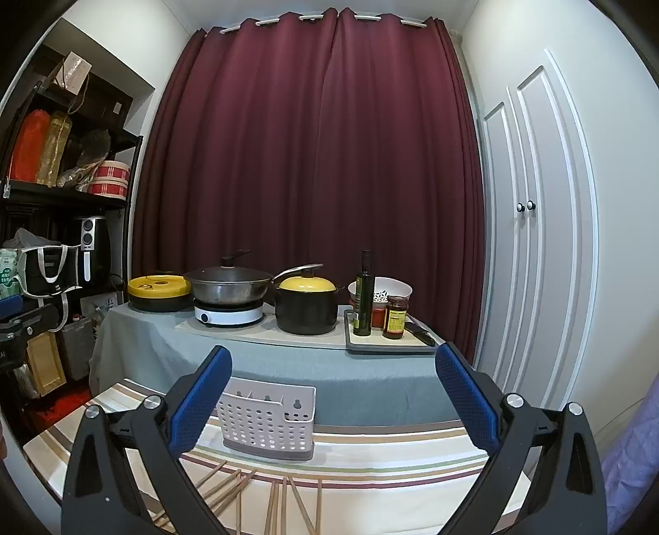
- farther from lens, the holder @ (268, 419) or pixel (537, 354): Pixel (537, 354).
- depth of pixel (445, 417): 60.4 centimetres.
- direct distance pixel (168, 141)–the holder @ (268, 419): 141.3 centimetres.
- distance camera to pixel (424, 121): 99.1 centimetres.
